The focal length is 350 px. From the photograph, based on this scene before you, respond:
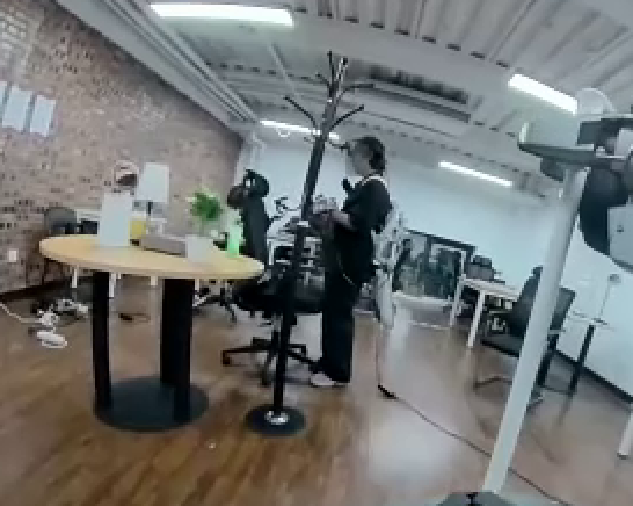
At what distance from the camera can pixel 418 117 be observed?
4321mm

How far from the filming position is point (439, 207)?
527.0 cm

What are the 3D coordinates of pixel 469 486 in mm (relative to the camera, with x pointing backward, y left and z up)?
(-1215, -603, -1026)

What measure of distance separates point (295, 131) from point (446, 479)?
17.215 feet

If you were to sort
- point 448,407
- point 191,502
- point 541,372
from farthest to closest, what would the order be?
point 541,372
point 448,407
point 191,502

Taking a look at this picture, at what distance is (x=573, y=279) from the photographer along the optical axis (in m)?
3.78

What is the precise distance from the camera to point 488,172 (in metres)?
5.02

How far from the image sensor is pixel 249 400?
75.75 inches

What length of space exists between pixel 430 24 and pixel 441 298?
148.86 inches

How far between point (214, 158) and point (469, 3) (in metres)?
4.70

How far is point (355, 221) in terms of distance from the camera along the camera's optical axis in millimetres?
2099

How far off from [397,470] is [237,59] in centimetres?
503.9

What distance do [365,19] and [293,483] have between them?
3709mm

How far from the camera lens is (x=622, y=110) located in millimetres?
2666

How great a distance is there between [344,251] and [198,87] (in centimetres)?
399.4

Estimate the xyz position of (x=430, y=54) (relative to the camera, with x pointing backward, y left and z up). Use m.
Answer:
(-3.212, -0.949, 1.975)

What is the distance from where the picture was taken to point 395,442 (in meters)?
1.60

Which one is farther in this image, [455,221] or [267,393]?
[455,221]

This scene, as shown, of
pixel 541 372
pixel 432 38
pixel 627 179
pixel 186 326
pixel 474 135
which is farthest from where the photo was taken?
pixel 474 135

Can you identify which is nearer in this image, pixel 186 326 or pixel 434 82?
pixel 186 326

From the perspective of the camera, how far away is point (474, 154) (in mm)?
4947

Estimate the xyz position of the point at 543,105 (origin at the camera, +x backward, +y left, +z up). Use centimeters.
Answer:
(-315.5, -222.8, 170.5)

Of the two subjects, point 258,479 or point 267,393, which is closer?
point 258,479
